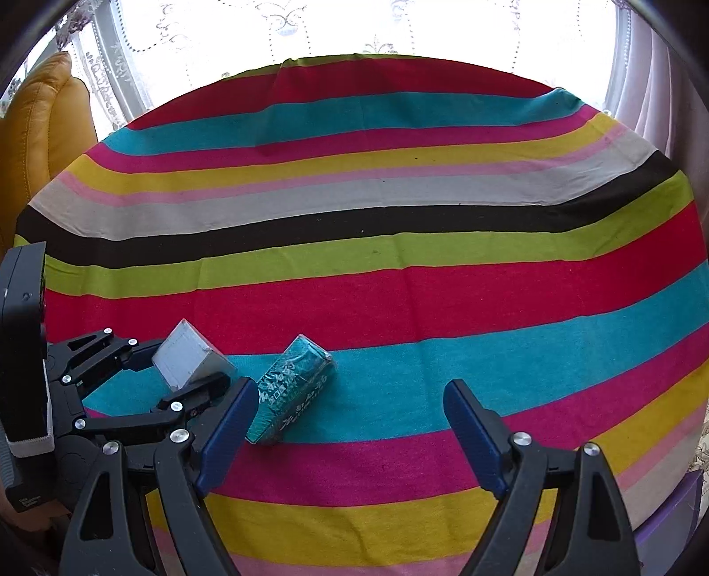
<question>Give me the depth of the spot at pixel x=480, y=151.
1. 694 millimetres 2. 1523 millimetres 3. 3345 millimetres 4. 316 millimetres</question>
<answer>4. 316 millimetres</answer>
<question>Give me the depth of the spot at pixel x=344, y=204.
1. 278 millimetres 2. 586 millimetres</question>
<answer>1. 278 millimetres</answer>
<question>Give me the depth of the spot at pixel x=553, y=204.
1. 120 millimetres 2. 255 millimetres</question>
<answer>2. 255 millimetres</answer>
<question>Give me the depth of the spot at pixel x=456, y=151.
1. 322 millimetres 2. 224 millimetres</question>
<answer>1. 322 millimetres</answer>
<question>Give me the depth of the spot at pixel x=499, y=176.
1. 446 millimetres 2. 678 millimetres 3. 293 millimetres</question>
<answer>3. 293 millimetres</answer>
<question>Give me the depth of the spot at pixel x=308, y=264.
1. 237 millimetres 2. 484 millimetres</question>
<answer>1. 237 millimetres</answer>
